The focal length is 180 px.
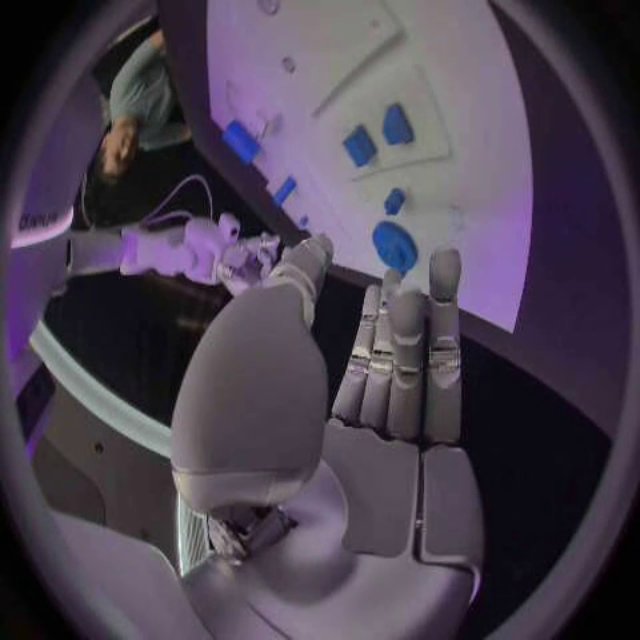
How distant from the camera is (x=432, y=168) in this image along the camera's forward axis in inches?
4.00

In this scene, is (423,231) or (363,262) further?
(363,262)

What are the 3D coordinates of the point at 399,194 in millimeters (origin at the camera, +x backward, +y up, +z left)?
(-130, 86, -66)

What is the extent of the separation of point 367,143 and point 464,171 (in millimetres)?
74

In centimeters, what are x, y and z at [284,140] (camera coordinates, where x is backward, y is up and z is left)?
(-19.3, 19.2, 4.8)

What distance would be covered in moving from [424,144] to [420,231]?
0.279 feet

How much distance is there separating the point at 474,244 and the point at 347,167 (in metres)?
0.14

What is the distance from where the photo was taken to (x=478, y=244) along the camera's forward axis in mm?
114

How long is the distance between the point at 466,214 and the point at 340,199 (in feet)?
0.53

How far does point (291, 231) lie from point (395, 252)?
0.42 metres

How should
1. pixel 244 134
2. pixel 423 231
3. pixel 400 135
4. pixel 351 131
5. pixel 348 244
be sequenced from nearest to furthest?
pixel 400 135, pixel 351 131, pixel 423 231, pixel 244 134, pixel 348 244

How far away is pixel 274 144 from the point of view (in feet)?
0.70

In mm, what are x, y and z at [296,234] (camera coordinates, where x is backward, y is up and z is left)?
(-511, 207, 71)

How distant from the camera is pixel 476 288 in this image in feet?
0.48

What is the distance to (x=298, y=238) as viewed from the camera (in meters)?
0.53

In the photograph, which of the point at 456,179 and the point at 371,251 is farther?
the point at 371,251

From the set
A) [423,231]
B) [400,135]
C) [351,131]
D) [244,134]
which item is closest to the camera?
[400,135]

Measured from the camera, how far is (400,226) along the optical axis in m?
0.18

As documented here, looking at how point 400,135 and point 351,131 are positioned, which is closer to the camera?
point 400,135

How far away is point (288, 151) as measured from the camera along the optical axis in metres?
0.21

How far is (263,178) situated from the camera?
34.9cm

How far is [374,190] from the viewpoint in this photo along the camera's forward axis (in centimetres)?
16.9

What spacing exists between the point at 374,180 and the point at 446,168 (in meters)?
0.08
